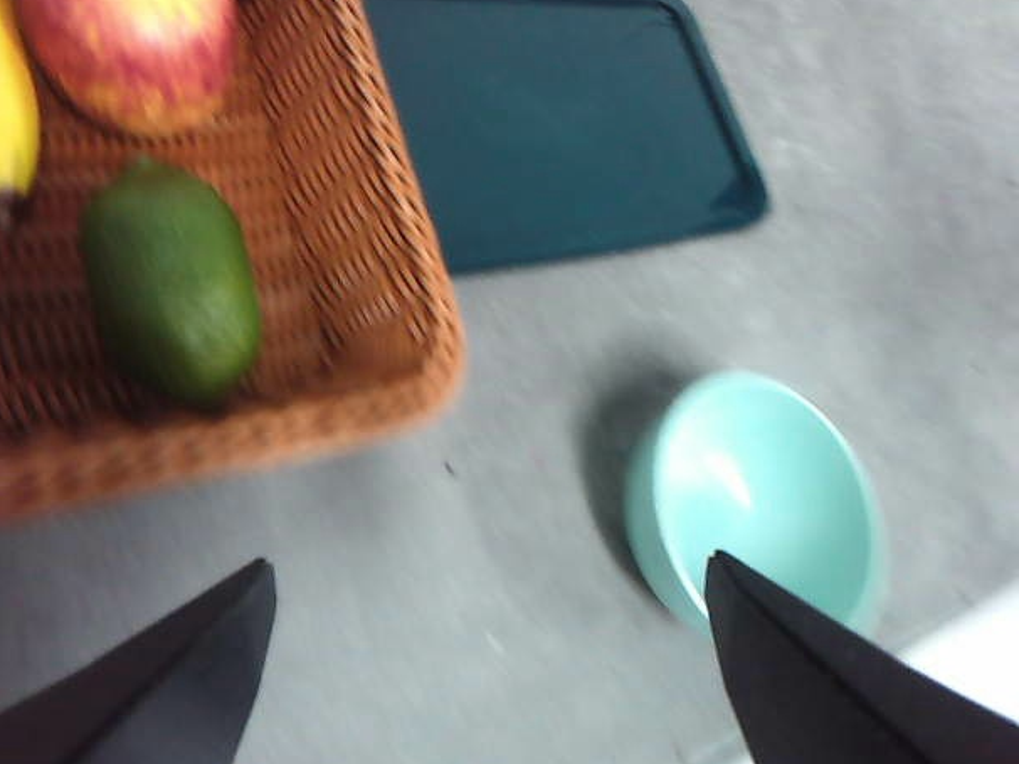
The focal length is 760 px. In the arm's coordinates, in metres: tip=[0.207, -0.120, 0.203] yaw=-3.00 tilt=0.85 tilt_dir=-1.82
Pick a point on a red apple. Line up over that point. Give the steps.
Red apple: at (130, 53)
Spot straight below the gripper: (299, 662)
Error right in the picture ≈ -0.087 m
Error up in the picture ≈ 0.185 m
Picture right, in the arm's axes = (cos(yaw), sin(yaw)) = (cos(-3.00), sin(-3.00)) = (-0.990, -0.141)
Picture up, in the arm's axes = (-sin(yaw), cos(yaw)) = (0.141, -0.990)
Move = error right × picture right + error up × picture up = -0.087 × (-0.990, -0.141) + 0.185 × (0.141, -0.990) = (0.112, -0.171) m
New position = tip + move = (0.207, -0.120) + (0.112, -0.171) = (0.319, -0.291) m
Distance to move = √(0.112² + (-0.171)²) = 0.204 m
Lined up before moving (within 0.02 m)? 0.204 ≥ 0.02, so no
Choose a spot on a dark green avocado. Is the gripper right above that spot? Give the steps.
Dark green avocado: at (172, 285)
Spot straight below the gripper: (299, 662)
Error right in the picture ≈ -0.062 m
Error up in the picture ≈ 0.107 m
Picture right, in the arm's axes = (cos(yaw), sin(yaw)) = (cos(-3.00), sin(-3.00)) = (-0.990, -0.141)
Picture up, in the arm's axes = (-sin(yaw), cos(yaw)) = (0.141, -0.990)
Move = error right × picture right + error up × picture up = -0.062 × (-0.990, -0.141) + 0.107 × (0.141, -0.990) = (0.076, -0.097) m
New position = tip + move = (0.207, -0.120) + (0.076, -0.097) = (0.283, -0.217) m
Distance to move = √(0.076² + (-0.097)²) = 0.123 m
Lined up (within 0.02 m)? 0.123 ≥ 0.02, so no
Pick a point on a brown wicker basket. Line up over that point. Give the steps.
Brown wicker basket: at (347, 243)
Spot straight below the gripper: (299, 662)
Error right in the picture ≈ -0.003 m
Error up in the picture ≈ 0.155 m
Picture right, in the arm's axes = (cos(yaw), sin(yaw)) = (cos(-3.00), sin(-3.00)) = (-0.990, -0.141)
Picture up, in the arm's axes = (-sin(yaw), cos(yaw)) = (0.141, -0.990)
Move = error right × picture right + error up × picture up = -0.003 × (-0.990, -0.141) + 0.155 × (0.141, -0.990) = (0.025, -0.153) m
New position = tip + move = (0.207, -0.120) + (0.025, -0.153) = (0.232, -0.273) m
Distance to move = √(0.025² + (-0.153)²) = 0.155 m
Lined up before moving (within 0.02 m)? 0.155 ≥ 0.02, so no
